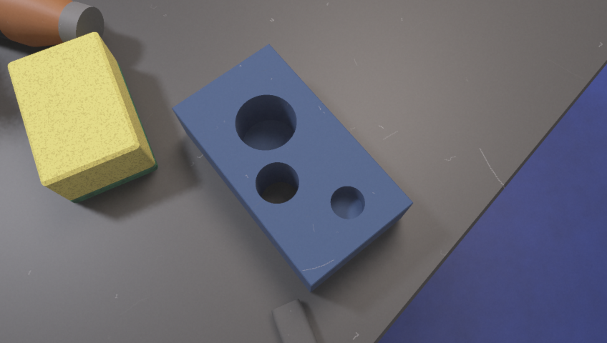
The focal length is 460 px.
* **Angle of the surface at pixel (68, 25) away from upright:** 56°
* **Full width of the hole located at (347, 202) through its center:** 0.8 inches
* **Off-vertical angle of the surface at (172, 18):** 90°
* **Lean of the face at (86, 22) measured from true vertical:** 0°
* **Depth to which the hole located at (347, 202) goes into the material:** 0.5 inches
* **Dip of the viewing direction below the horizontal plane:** 70°
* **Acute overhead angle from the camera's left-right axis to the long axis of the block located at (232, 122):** 52°
